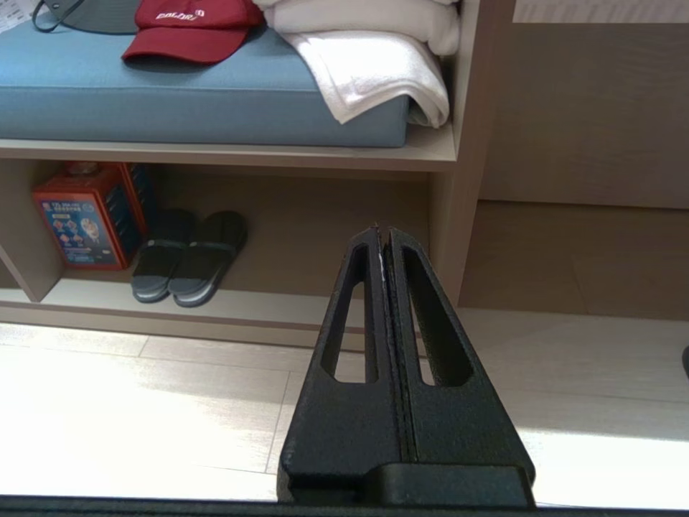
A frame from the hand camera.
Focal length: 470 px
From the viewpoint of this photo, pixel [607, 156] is 112.9 cm away.
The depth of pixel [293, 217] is 111.1 cm.
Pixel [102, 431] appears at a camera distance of 80.5 cm.
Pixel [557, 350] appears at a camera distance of 89.9 cm.
